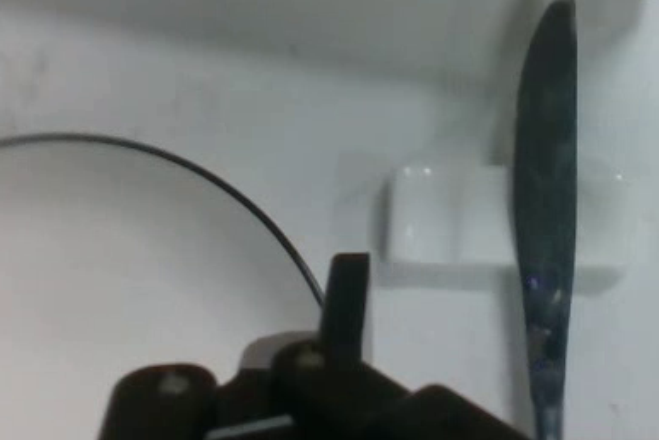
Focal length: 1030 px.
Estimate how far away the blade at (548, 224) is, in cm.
30.4
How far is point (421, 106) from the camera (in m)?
0.33
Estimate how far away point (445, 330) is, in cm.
30.8
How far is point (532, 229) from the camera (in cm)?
29.7
